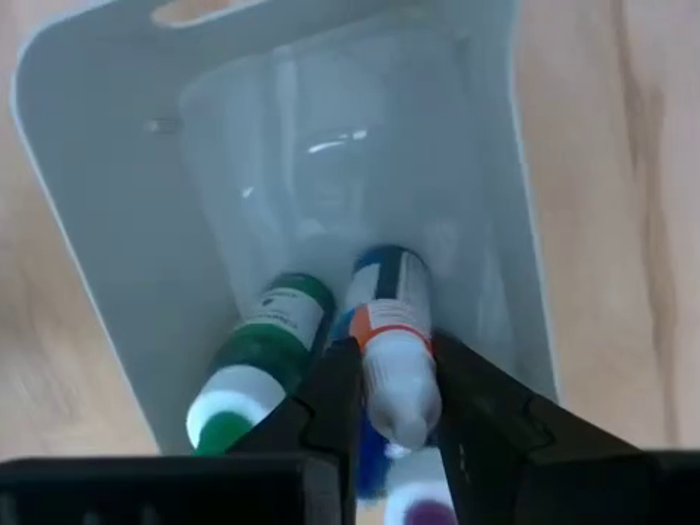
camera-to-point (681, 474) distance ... 3.5 cm.
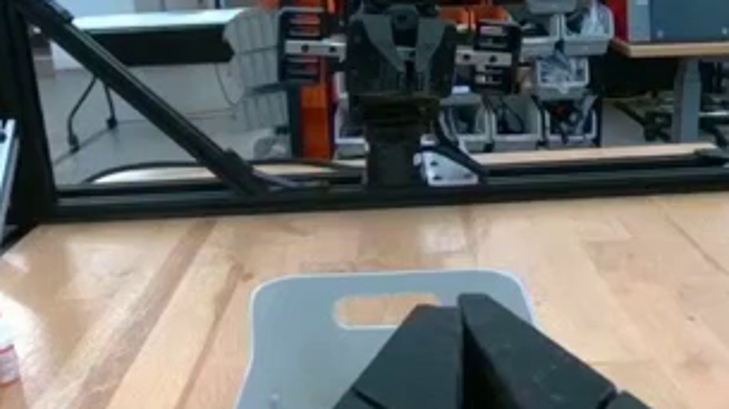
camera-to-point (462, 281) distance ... 39.6 cm.
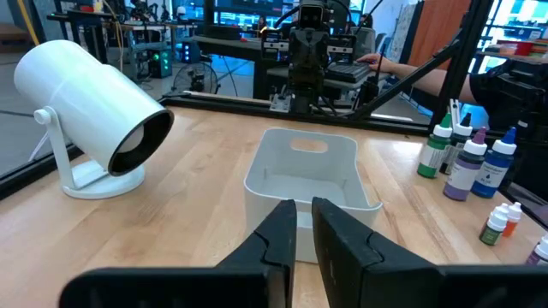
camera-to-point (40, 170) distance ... 39.6 cm.
